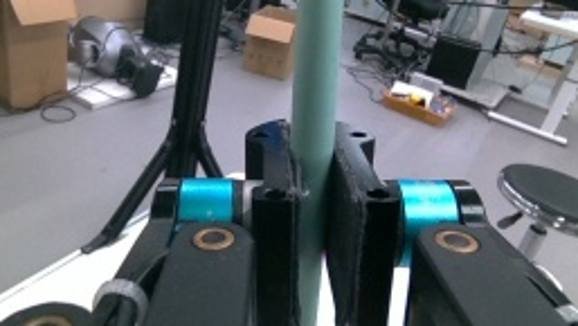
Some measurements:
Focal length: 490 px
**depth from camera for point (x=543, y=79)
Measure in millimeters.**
4258

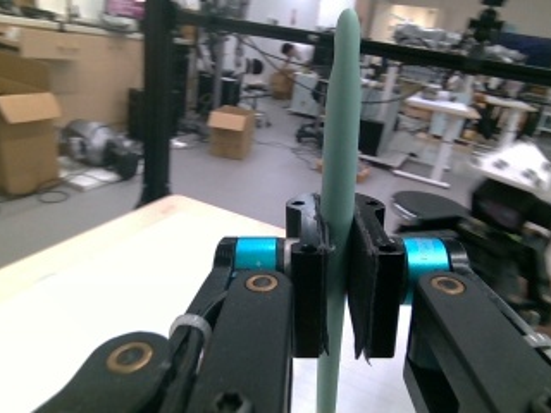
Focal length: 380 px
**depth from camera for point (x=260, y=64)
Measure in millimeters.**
4138

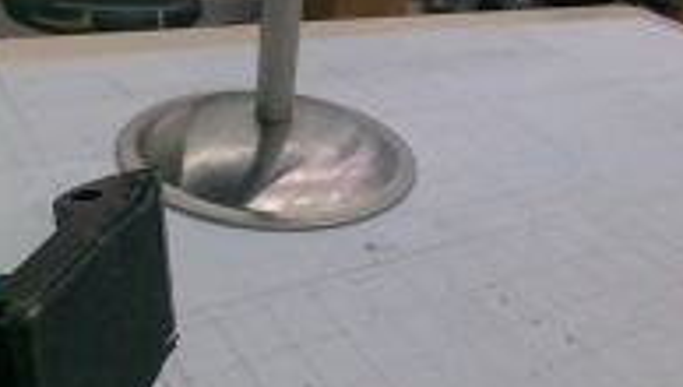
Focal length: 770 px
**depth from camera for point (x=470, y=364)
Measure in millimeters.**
272

